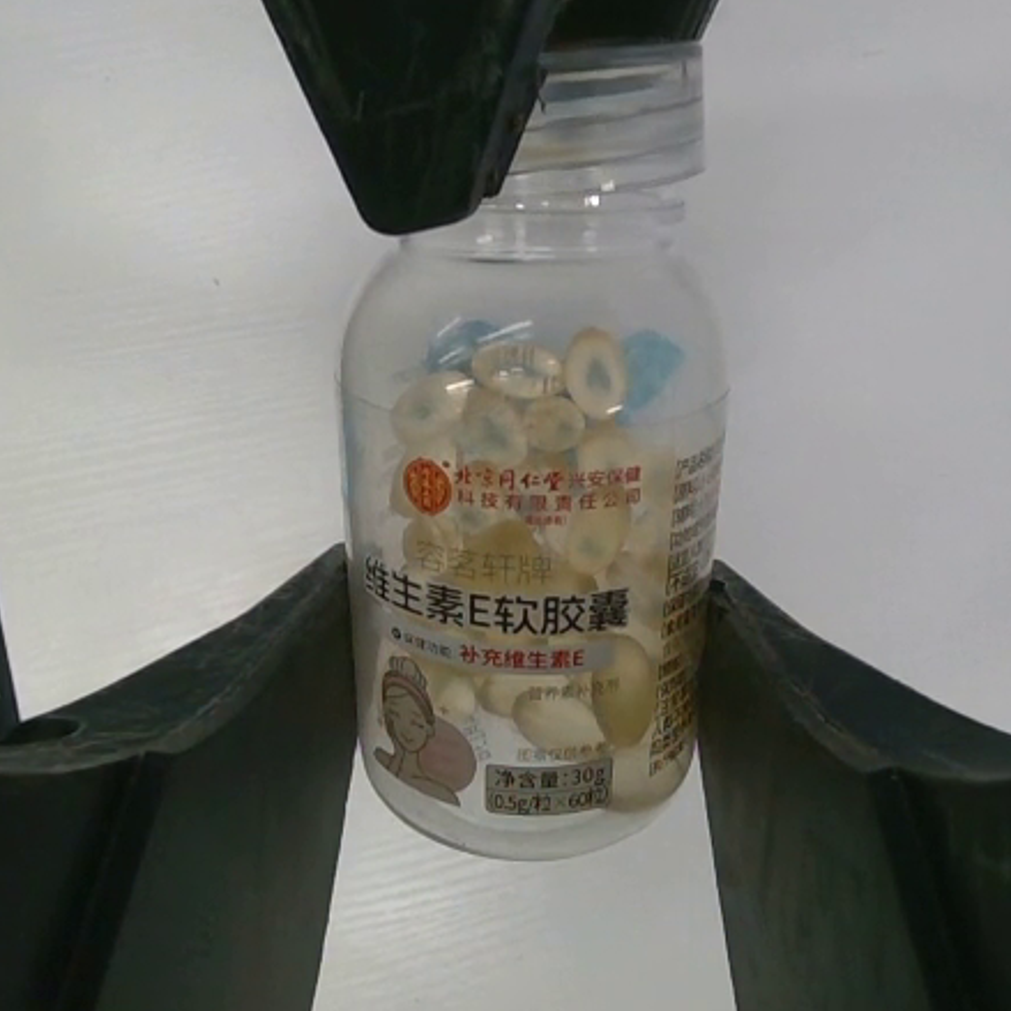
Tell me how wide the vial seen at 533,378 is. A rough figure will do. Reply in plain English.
Approximately 47 millimetres.
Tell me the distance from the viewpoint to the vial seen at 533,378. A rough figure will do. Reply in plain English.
Roughly 95 millimetres.
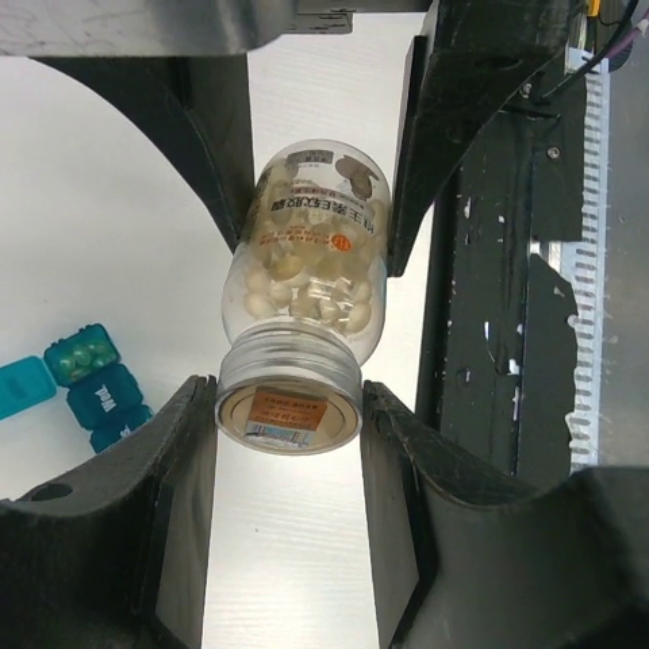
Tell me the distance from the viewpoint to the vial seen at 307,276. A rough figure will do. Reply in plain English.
Roughly 149 millimetres.
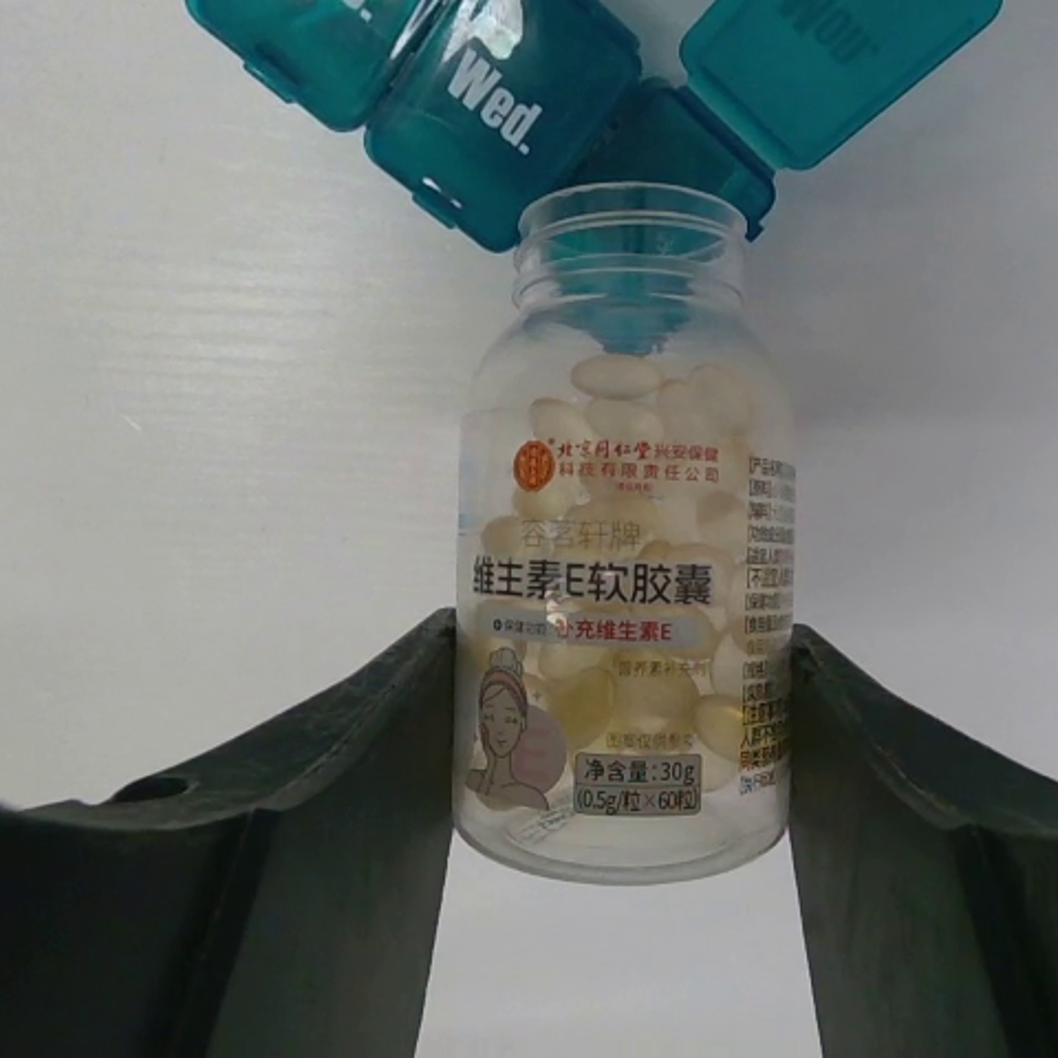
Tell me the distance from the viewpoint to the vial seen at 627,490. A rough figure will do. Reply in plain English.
Roughly 108 millimetres.
